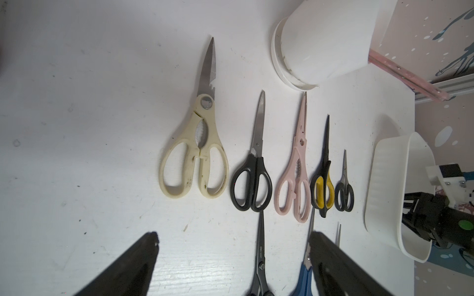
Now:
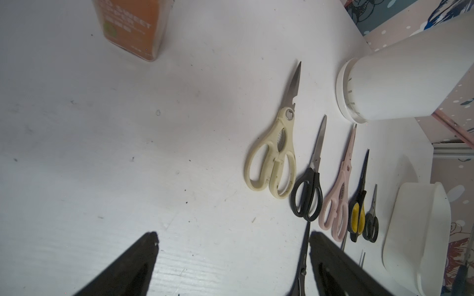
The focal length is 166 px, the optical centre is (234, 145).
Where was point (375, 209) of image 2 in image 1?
[347, 177]
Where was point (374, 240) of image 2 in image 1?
[350, 209]
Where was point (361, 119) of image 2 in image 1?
[306, 85]
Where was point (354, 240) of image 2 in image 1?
[323, 215]
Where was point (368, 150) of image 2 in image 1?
[328, 116]
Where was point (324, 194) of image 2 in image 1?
[276, 177]
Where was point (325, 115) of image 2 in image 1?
[262, 91]
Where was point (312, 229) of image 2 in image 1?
[268, 219]
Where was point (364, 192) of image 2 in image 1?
[329, 162]
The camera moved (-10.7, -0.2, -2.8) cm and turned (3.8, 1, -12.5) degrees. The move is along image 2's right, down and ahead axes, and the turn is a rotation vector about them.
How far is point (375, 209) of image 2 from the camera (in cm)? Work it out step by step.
In image 1: (347, 177)
Lens distortion: small
Without the rotation = (347, 177) rotated by (-3.8, -1, 12.5) degrees = (334, 212)
Disparity in x = 334 - 375 = -41 px
Pixels from centre = 334 - 234 = 100 px
Depth = (focal length * move right - pixels from centre * move ahead) / disparity = (166 * (-10.7) - 100 * (-2.8)) / (-41) = (-1776.2 - (-280)) / (-41) = -1496.2 / (-41) = 36.5 cm
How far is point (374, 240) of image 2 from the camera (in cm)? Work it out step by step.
In image 1: (350, 209)
Lens distortion: small, but non-square pixels can throw off triangulation
Depth ~ 36.3 cm
